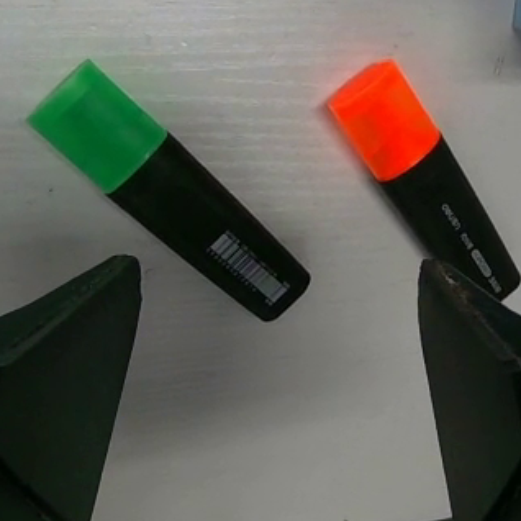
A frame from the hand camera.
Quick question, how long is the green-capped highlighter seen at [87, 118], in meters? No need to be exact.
0.10
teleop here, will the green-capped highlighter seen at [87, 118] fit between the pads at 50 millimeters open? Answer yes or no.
Yes
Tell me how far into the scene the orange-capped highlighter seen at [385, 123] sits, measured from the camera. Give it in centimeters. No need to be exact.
21
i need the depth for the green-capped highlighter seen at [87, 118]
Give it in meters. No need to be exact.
0.19
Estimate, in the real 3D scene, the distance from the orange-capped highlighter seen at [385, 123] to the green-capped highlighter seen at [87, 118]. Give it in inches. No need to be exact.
4
